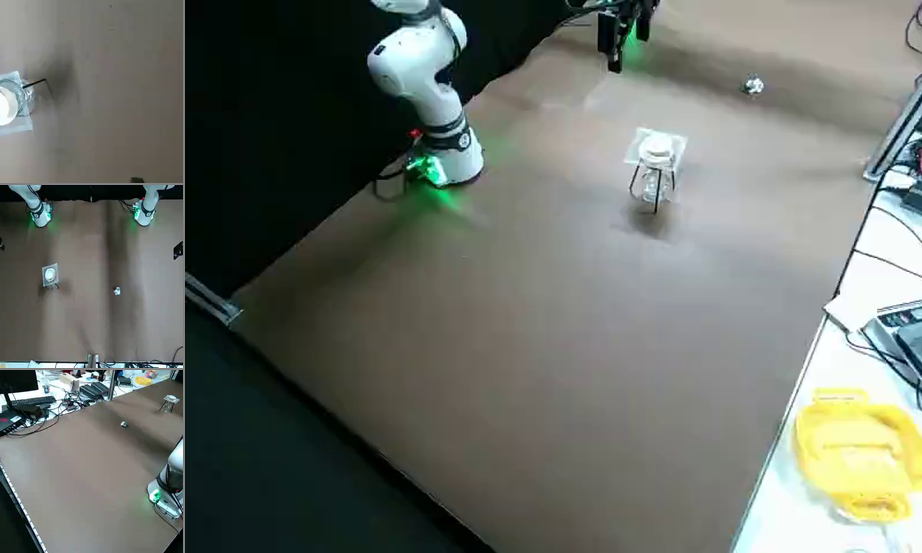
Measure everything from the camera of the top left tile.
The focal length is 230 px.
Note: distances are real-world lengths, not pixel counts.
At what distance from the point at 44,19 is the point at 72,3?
0.266ft

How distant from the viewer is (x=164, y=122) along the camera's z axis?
60.1 centimetres

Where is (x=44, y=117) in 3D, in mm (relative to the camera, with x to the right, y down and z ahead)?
(-124, 68, 605)

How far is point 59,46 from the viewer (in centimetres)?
58.3

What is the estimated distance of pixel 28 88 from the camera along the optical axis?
0.563 meters

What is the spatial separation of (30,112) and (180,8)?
0.449 metres

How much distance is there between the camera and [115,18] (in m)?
0.573

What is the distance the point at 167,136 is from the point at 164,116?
5.5 centimetres

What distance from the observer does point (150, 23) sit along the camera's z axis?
1.880ft

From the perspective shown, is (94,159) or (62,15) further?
(94,159)

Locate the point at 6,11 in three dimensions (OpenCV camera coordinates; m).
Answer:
(-0.213, -0.202, 0.575)

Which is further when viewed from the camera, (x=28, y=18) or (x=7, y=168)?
(x=7, y=168)

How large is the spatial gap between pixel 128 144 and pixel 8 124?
311 millimetres

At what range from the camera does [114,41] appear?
0.579 m

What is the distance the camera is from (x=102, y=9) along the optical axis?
571 mm

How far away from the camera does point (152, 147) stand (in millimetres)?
610

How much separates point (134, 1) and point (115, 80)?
0.636ft

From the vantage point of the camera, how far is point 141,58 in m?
0.583

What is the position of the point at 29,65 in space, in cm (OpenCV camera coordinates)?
(-16.1, -6.6, 59.0)

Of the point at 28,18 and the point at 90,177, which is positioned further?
the point at 90,177

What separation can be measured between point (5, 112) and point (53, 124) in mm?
160
